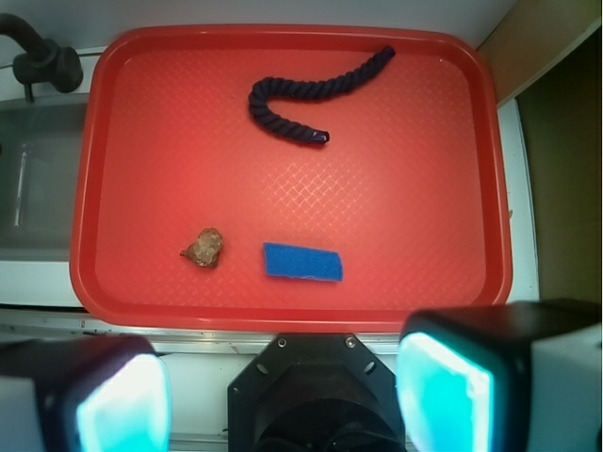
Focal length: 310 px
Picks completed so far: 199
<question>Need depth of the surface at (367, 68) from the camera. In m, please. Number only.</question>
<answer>0.309</answer>
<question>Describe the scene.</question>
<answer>A red tray with a textured surface holds a dark twisted rope, a blue rectangular piece and a small brown crumpled-looking lump. A sink and a dark faucet are at the left. Black gripper parts with bright cyan glowing areas show along the bottom edge.</answer>
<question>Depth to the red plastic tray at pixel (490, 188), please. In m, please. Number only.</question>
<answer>0.296</answer>
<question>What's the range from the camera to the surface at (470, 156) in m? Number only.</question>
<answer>0.309</answer>
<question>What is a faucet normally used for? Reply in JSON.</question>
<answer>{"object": "faucet", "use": "controlling the flow of water"}</answer>
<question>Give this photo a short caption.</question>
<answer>Three small items on a tray</answer>
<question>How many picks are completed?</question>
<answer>So far, 199 picks have been completed.</answer>
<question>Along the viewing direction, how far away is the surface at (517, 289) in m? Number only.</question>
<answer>0.305</answer>
